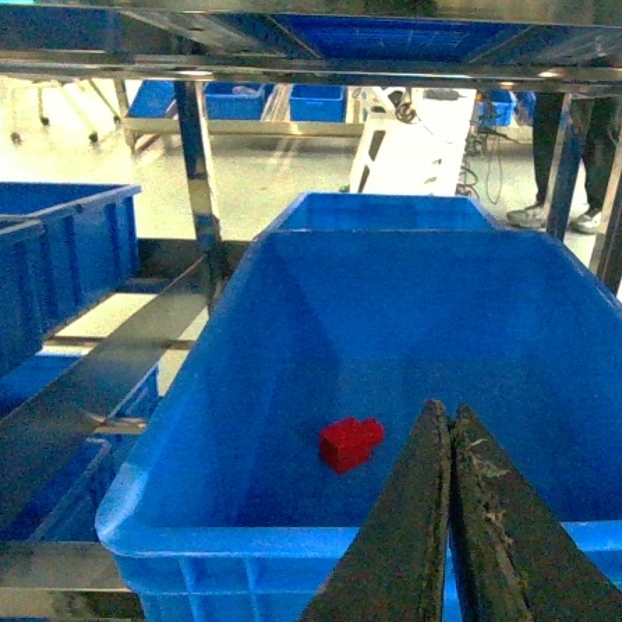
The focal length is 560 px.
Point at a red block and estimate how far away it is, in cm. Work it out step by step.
Location: (349, 444)
Endpoints: (321, 458), (381, 425)
Span in the image = sqrt((381 - 321)^2 + (458 - 425)^2) = 68 px
Physical span ≈ 6.4 cm
Depth = focal length * physical span / span in the image = 560 * 6.4 / 68 = 52.7 cm
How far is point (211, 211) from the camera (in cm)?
102.5
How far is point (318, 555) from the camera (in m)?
0.223
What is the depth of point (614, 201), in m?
0.996
